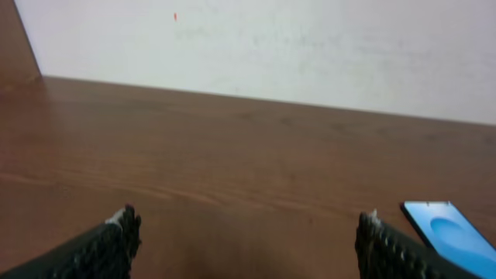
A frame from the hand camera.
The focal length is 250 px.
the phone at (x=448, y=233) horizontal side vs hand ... right
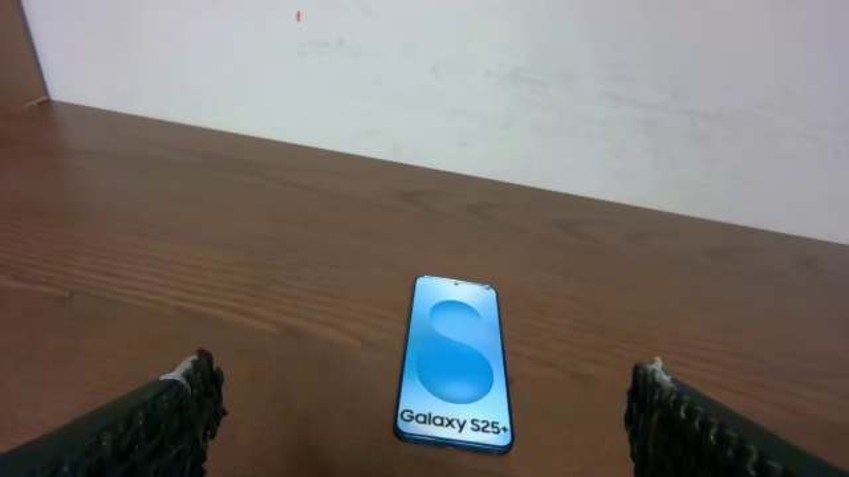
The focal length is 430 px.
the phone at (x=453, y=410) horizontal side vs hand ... right
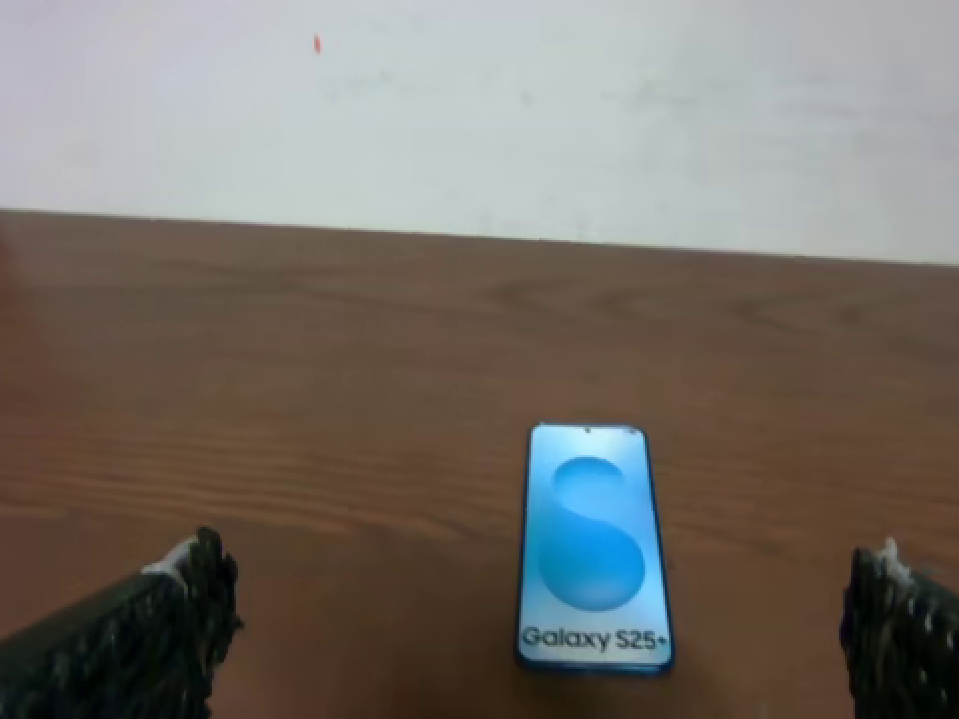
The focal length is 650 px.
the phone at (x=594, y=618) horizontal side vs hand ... right
